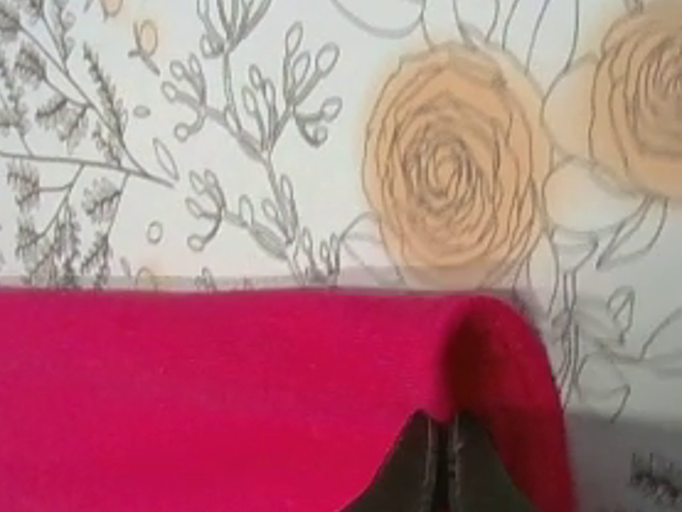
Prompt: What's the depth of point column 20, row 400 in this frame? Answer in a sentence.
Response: Point column 20, row 400 appears at a camera distance of 276 millimeters.

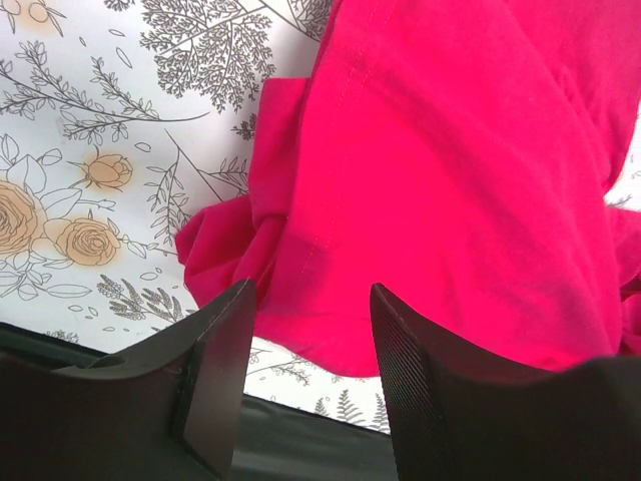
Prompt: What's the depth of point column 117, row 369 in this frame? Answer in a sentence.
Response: Point column 117, row 369 appears at a camera distance of 67 millimeters.

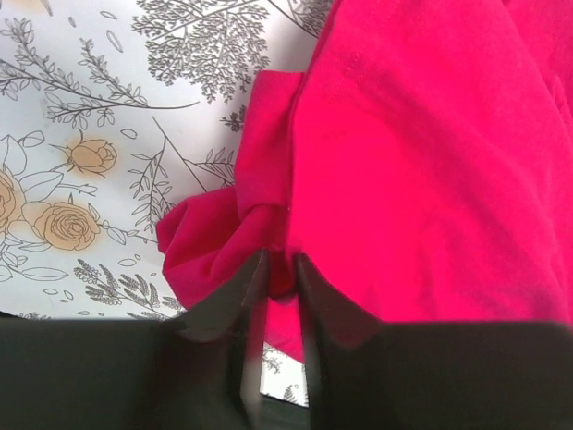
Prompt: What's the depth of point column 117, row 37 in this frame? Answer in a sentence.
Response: Point column 117, row 37 appears at a camera distance of 151 millimeters.

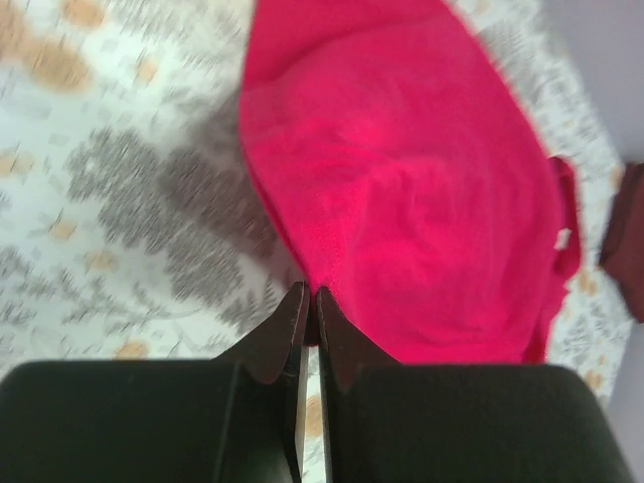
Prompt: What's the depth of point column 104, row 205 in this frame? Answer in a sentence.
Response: Point column 104, row 205 appears at a camera distance of 252 millimeters.

